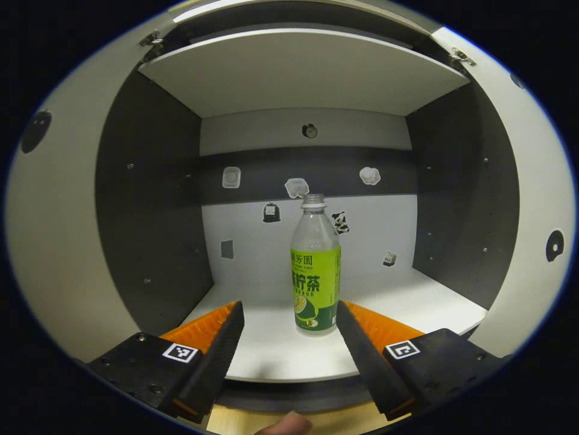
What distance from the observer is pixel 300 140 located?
0.374 meters

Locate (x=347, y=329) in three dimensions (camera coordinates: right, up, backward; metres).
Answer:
(0.042, -0.092, -0.114)

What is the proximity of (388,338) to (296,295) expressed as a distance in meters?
0.160

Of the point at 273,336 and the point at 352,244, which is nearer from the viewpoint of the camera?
the point at 273,336

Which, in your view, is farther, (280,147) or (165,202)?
(280,147)

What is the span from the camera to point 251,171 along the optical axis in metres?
0.376

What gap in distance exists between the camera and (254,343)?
0.211 metres

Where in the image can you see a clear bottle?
[315,266]

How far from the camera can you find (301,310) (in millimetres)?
225

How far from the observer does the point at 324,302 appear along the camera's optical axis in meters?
0.213

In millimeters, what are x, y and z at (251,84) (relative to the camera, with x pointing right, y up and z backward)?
(-64, 259, -253)

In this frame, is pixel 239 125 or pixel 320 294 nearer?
pixel 320 294

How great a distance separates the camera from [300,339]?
220 millimetres

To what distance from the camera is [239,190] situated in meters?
0.378

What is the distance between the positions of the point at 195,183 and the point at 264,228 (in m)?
0.179

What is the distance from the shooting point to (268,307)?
312 mm

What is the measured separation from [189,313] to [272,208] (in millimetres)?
280

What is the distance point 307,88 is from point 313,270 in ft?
1.123
